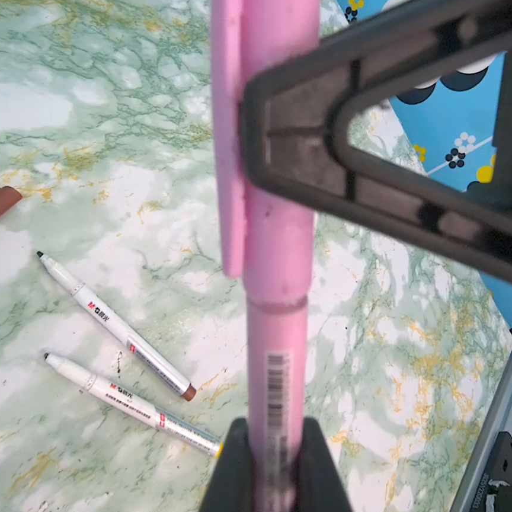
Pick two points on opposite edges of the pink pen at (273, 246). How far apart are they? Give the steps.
Real size ≈ 1.5 cm
Edge pixels: (221, 246), (312, 247)
Size in the image = √((312 − 221)² + (247 − 246)²) = 91 px
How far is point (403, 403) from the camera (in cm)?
40.7
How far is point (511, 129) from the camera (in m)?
0.082
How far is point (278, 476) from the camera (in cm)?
7.8
